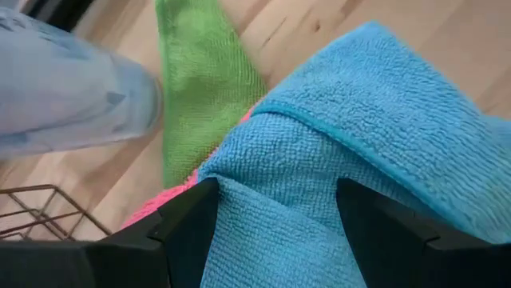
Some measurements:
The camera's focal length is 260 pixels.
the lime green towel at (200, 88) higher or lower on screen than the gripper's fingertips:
higher
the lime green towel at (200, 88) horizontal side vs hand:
left
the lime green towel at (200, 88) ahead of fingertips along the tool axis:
0.06 metres
